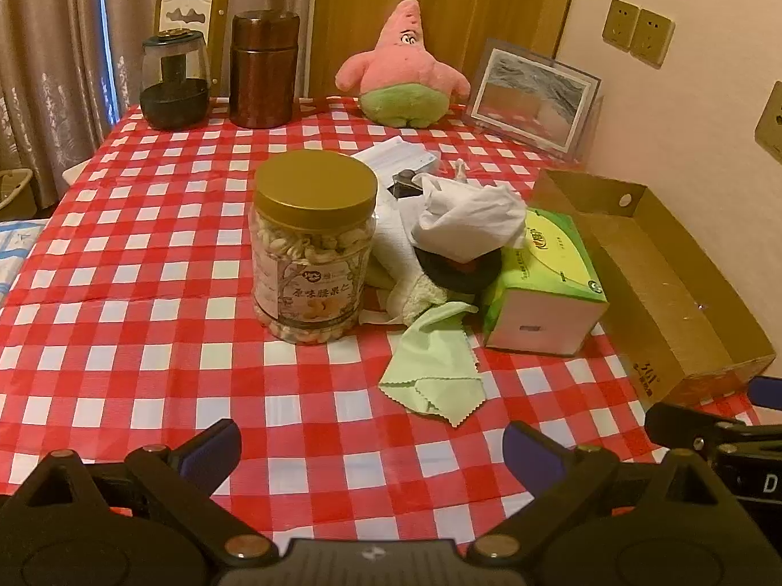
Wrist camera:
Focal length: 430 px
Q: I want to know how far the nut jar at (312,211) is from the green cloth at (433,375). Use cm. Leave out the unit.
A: 16.1
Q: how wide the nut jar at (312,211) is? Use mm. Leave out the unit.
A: 91
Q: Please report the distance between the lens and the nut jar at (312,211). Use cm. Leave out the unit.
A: 27.5
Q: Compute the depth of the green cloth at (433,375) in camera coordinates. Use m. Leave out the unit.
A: 0.342
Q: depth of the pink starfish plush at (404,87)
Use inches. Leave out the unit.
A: 24.2
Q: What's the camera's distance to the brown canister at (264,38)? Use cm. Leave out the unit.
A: 53.6
